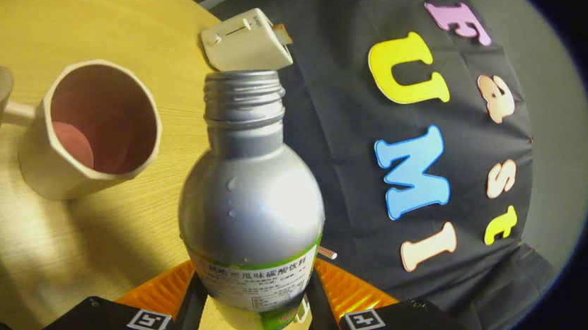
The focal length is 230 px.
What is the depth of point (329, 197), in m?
0.763
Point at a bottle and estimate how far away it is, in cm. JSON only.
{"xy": [252, 217], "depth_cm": 7.5}
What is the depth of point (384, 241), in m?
0.721
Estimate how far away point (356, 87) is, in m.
0.695
